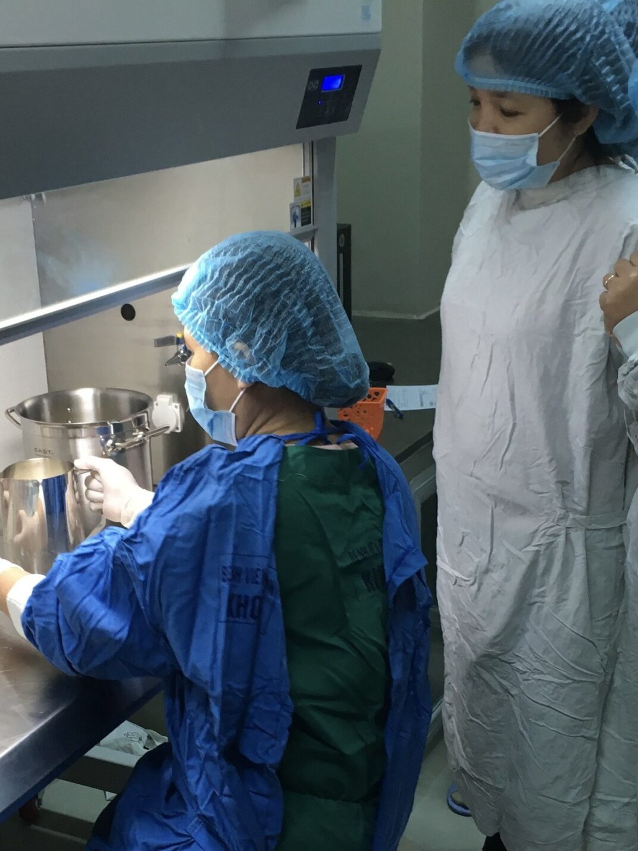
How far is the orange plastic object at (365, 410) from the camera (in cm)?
202.0
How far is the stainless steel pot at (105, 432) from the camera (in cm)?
181.7
